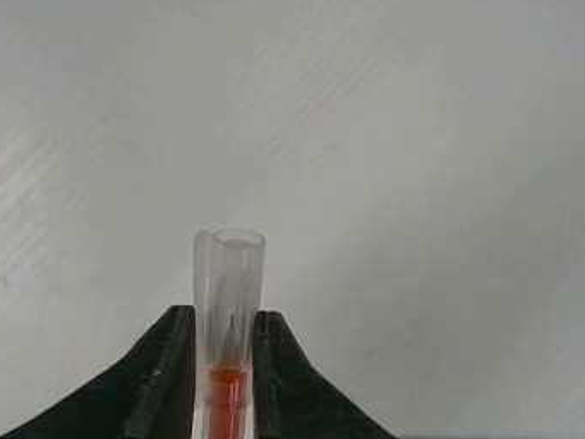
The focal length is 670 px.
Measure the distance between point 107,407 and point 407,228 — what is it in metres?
0.21

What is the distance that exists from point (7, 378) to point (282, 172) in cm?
13.7

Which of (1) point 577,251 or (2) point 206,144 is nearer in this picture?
(2) point 206,144

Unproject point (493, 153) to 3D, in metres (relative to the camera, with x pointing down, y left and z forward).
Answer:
(-0.028, -0.086, 0.296)

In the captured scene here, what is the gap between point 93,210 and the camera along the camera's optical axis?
0.26m

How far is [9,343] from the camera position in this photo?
254 mm

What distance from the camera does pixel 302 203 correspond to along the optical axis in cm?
27.9

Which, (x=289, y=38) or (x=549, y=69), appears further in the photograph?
(x=549, y=69)

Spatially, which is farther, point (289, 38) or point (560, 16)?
point (560, 16)

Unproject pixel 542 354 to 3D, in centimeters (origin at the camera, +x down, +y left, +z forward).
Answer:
(5.9, -10.8, 29.5)

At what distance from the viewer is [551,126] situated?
302mm

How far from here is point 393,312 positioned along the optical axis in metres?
0.28

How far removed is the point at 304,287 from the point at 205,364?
136mm

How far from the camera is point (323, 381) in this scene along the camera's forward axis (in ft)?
0.33

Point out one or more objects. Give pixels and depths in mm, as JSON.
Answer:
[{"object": "red pen", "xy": [230, 276], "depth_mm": 142}]

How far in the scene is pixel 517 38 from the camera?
302mm

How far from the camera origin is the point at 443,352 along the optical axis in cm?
28.7

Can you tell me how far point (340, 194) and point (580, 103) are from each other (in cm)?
11.7
